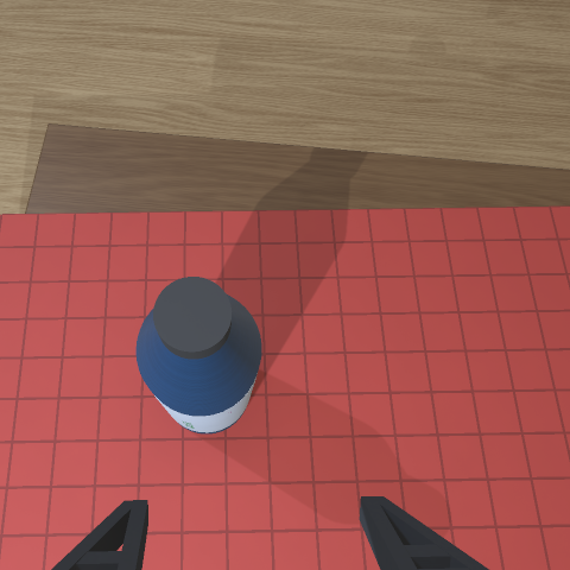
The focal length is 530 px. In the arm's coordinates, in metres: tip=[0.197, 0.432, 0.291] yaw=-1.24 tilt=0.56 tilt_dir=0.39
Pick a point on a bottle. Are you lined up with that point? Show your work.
Bottle: at (195, 335)
Spot straight below the gripper: (232, 487)
Error right in the picture ≈ -0.016 m
Error up in the picture ≈ 0.057 m
Picture right, in the arm's axes = (cos(yaw), sin(yaw)) = (cos(-1.24), sin(-1.24)) = (0.325, -0.946)
Picture up, in the arm's axes = (-sin(yaw), cos(yaw)) = (0.946, 0.325)
Move = error right × picture right + error up × picture up = -0.016 × (0.325, -0.946) + 0.057 × (0.946, 0.325) = (0.049, 0.034) m
Target = tip + move = (0.197, 0.432) + (0.049, 0.034) = (0.246, 0.466) m
Length of the move = √(0.049² + 0.034²) = 0.060 m
Lined up (within 0.02 m)? 0.060 ≥ 0.02, so no
